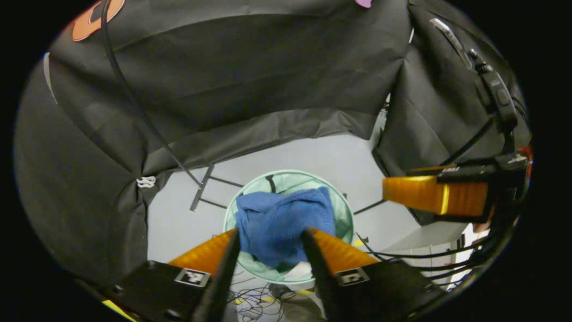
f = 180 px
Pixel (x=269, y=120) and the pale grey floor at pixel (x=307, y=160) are 36.8 cm apart.
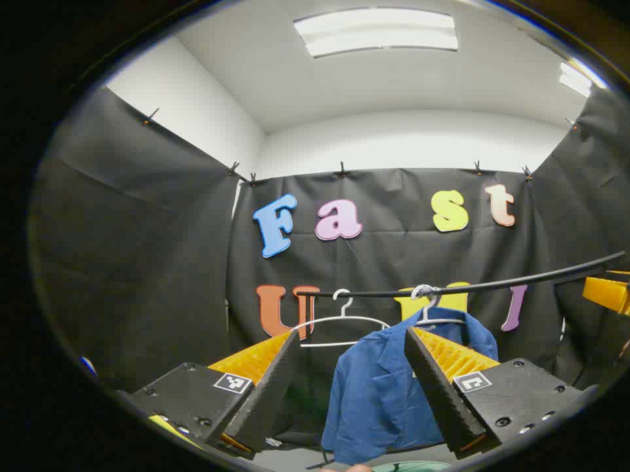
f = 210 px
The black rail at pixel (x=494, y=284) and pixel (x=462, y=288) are 6.8 cm apart.
